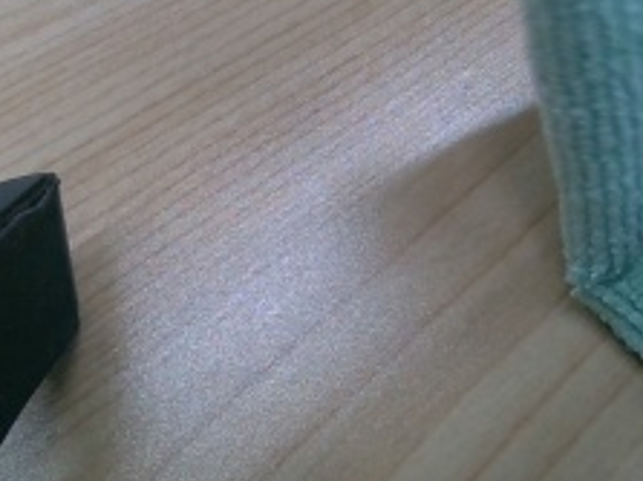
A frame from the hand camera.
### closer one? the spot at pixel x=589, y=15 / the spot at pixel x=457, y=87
Pretty sure it's the spot at pixel x=589, y=15.

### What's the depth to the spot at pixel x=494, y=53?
Around 115 millimetres.

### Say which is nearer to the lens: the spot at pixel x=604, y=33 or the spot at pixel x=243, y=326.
The spot at pixel x=604, y=33 is nearer.

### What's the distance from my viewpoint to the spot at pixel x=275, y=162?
106 millimetres or so.

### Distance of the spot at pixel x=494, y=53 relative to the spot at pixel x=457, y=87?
Roughly 11 millimetres.

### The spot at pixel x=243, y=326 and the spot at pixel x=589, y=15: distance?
About 64 millimetres, straight-line.

